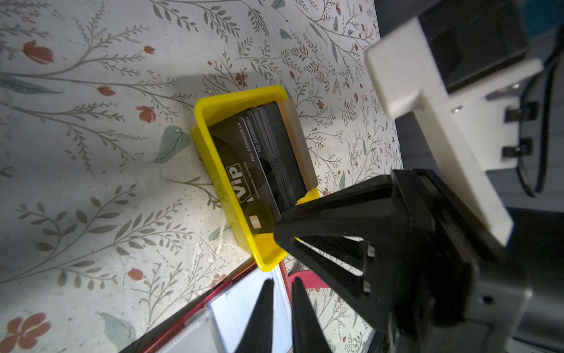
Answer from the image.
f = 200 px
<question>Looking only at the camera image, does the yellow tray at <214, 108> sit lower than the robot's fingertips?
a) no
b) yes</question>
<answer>a)</answer>
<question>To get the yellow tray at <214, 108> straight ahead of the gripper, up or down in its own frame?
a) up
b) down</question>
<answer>a)</answer>
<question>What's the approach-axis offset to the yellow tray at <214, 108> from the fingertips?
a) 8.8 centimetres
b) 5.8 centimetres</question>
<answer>a)</answer>
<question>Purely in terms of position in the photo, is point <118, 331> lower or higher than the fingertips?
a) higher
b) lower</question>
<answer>b)</answer>
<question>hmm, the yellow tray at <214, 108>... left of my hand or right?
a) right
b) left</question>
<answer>b)</answer>
